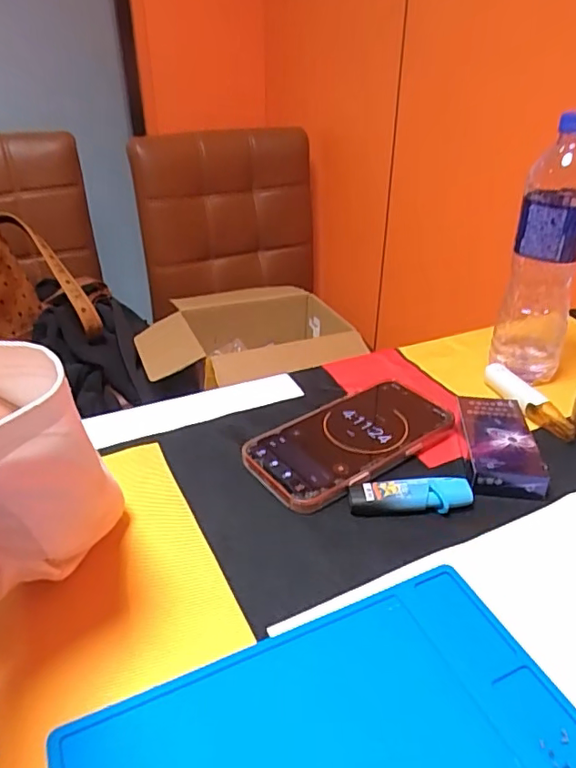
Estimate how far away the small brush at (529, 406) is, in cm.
48.2
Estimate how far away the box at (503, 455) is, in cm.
42.5
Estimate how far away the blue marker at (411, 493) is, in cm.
38.2
